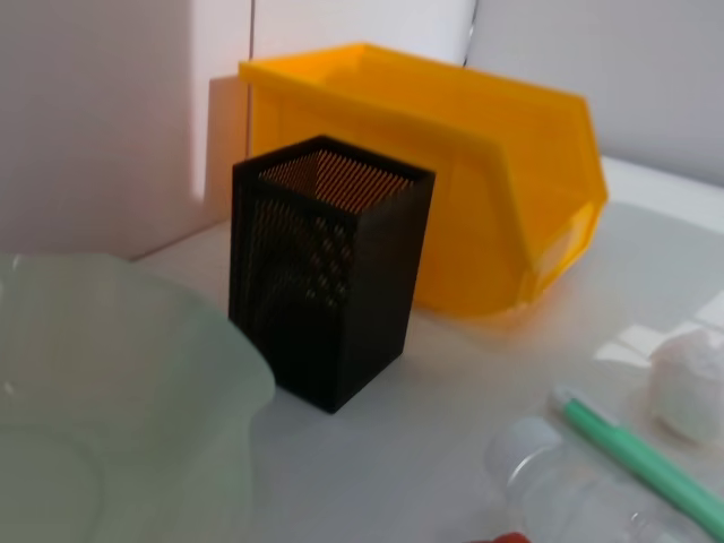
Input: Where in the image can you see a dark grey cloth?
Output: This photo doesn't show any dark grey cloth.
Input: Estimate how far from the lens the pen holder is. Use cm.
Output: 31.0 centimeters
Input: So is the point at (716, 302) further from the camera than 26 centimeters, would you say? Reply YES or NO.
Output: YES
